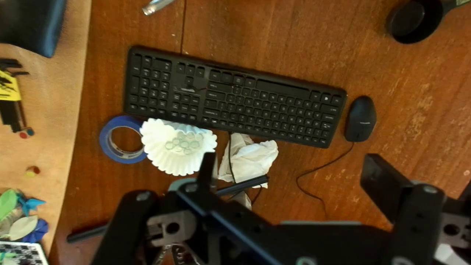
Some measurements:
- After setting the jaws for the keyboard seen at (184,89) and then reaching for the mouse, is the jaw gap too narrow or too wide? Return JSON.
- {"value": "too wide"}
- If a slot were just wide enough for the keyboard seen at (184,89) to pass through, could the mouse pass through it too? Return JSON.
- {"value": "yes"}
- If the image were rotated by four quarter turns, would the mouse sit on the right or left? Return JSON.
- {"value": "right"}
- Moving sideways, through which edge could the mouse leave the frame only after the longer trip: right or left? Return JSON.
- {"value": "left"}
